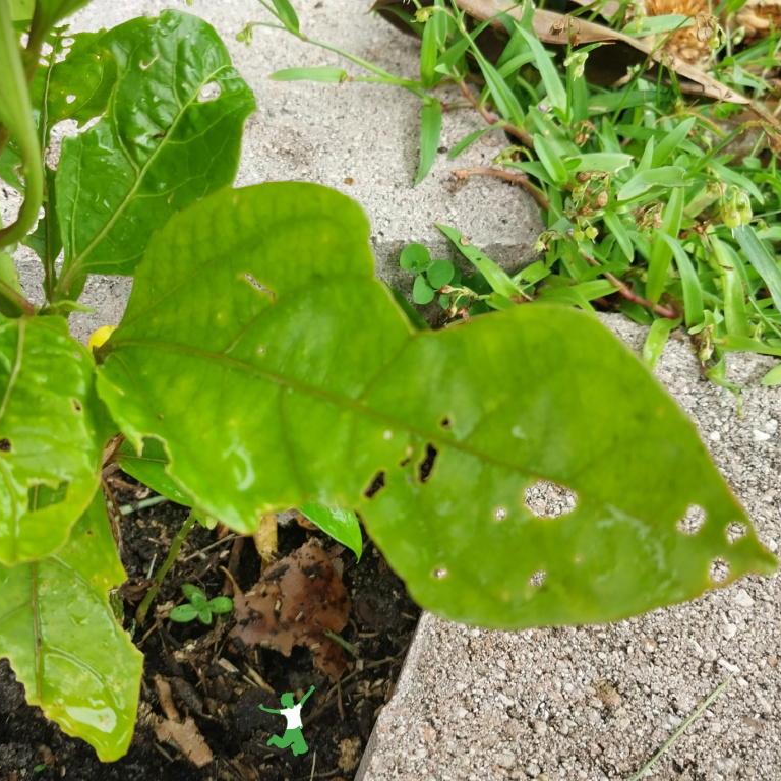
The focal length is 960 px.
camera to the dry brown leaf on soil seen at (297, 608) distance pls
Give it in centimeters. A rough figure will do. Estimated at 35 cm.
